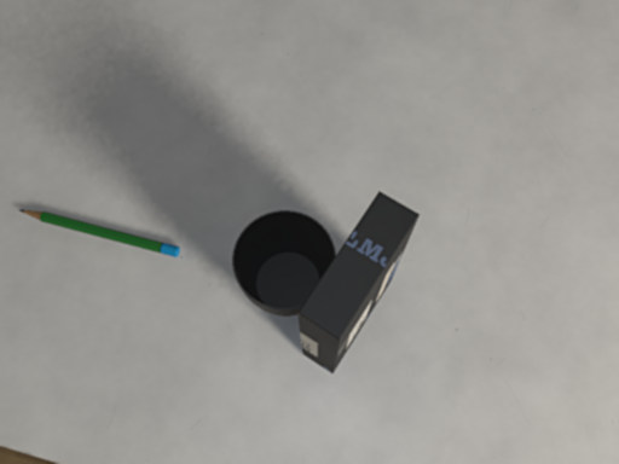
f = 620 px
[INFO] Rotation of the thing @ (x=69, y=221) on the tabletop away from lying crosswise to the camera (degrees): 15°
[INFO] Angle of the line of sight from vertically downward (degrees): 20°
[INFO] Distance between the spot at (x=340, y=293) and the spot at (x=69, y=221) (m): 0.28 m
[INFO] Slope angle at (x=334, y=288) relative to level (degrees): 0°
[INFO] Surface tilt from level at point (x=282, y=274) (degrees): 0°
